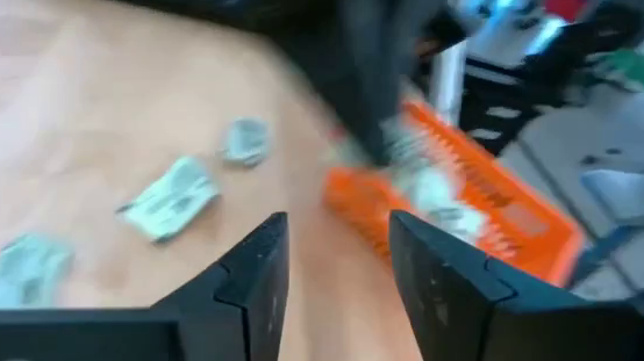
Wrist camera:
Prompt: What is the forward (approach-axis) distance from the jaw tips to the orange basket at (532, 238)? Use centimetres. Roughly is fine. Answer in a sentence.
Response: Along where the gripper points, the separation between its tips and the orange basket is 13 cm.

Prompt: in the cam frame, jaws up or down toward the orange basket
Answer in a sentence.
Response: Going by the hand-eye camera, the hand must shift toward the orange basket down.

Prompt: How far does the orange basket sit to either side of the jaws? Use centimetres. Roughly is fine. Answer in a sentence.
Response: Measured sideways from the fingers, the position of the orange basket is 15 cm right.

